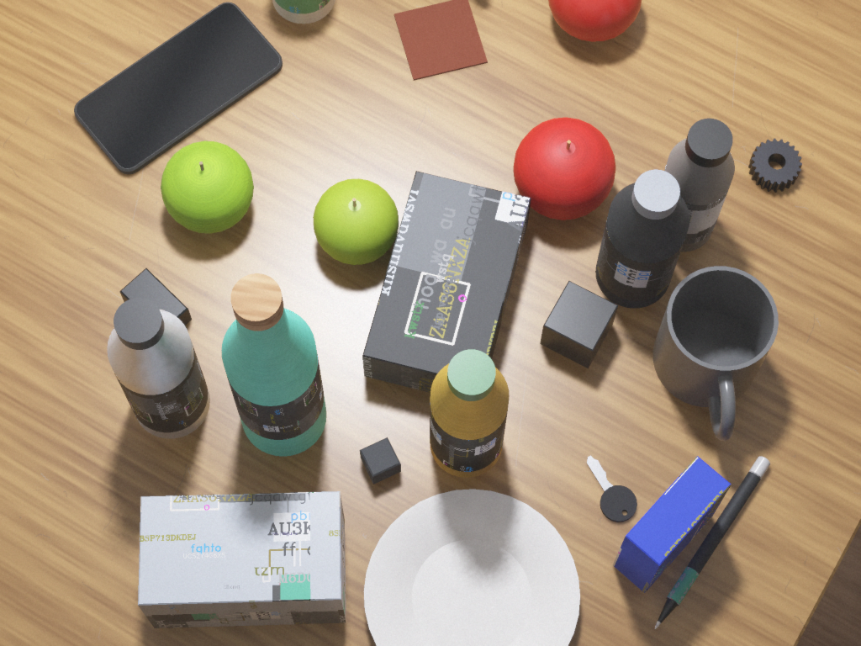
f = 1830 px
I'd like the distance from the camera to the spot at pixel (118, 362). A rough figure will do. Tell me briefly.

The spot at pixel (118, 362) sits 117 cm from the camera.

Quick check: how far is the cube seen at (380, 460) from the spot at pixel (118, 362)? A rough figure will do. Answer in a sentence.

The segment joining the cube seen at (380, 460) and the spot at pixel (118, 362) has a length of 20 cm.

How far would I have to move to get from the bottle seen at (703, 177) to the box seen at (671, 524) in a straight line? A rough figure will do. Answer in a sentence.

The direct distance between the bottle seen at (703, 177) and the box seen at (671, 524) works out to 23 cm.

